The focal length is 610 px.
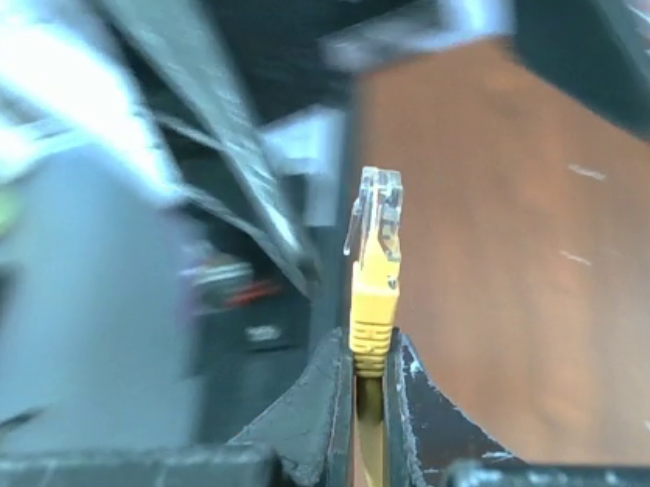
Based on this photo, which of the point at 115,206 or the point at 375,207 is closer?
the point at 375,207

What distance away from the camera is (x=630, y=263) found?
46.0 cm

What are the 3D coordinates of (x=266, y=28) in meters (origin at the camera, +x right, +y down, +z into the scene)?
(-0.017, -0.062, 0.181)

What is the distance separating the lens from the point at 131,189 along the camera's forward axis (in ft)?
2.578

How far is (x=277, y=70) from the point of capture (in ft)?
0.619

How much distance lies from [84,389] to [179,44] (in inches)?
22.29

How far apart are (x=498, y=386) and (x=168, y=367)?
1.034 feet

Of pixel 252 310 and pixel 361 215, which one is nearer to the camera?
pixel 361 215

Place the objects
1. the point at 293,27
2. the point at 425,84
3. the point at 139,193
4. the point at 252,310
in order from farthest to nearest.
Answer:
the point at 139,193, the point at 425,84, the point at 252,310, the point at 293,27

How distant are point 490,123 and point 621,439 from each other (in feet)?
1.079

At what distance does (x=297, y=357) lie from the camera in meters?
0.540

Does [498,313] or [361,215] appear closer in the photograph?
[361,215]

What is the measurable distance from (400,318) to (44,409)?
38.1cm

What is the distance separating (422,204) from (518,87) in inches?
6.37

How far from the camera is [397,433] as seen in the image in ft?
0.275

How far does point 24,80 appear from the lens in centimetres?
43.9

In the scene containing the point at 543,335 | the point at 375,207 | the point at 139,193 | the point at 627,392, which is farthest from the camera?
the point at 139,193

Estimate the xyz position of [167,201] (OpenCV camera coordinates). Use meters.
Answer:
(-0.125, -0.033, 0.502)

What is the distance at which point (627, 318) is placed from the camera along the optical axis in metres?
0.438

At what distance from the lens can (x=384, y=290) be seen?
0.119 metres

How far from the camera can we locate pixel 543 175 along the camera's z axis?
542mm

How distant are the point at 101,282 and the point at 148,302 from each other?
8.6 cm

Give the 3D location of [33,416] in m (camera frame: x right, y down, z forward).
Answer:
(-0.295, 0.176, 0.636)
